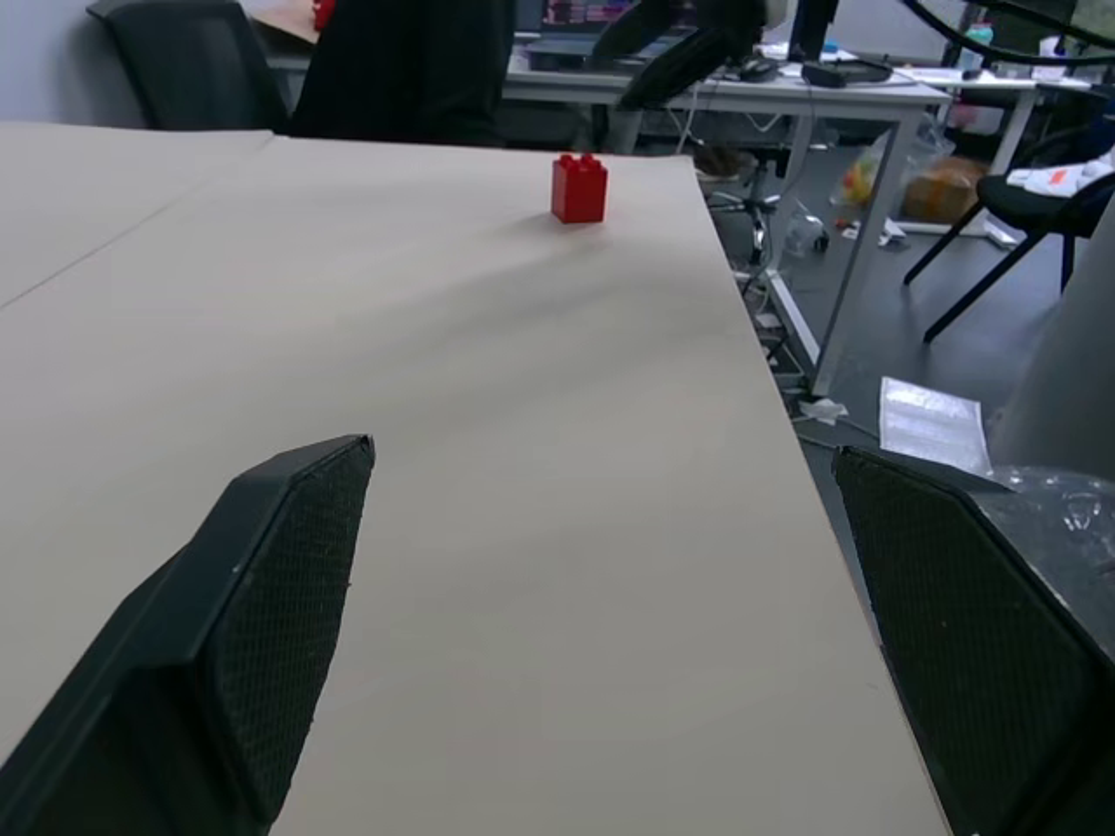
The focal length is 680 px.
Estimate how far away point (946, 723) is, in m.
0.071
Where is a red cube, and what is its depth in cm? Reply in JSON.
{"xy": [579, 187], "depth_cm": 50.4}
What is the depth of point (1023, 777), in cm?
6.1
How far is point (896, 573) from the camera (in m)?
0.084
